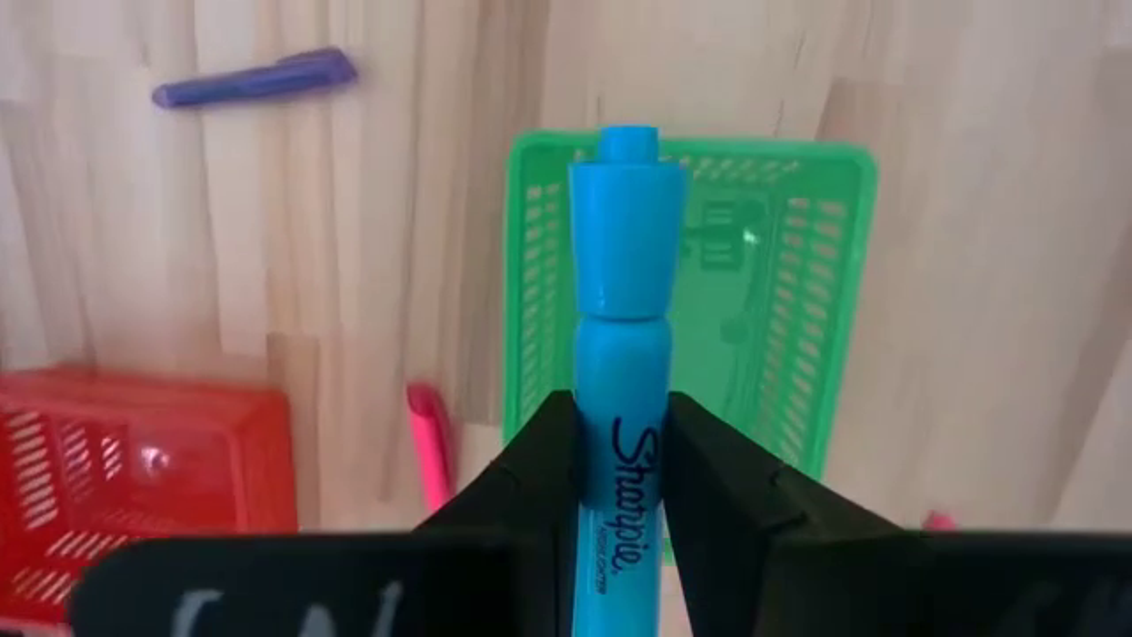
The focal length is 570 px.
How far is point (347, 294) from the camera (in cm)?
25.8
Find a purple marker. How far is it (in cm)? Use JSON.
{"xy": [253, 80], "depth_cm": 22.9}
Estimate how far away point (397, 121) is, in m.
0.236
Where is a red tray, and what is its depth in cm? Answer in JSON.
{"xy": [144, 450], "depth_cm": 28.7}
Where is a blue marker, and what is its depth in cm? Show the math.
Pixel: (619, 356)
Endpoints: (575, 381), (667, 381)
Size in the image = 667 − 575 = 92 px
True size ≈ 1.5 cm
Distance = focal length × true size / size in the image = 570 × 1.5 / 92 = 9.3 cm
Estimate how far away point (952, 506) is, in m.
0.261
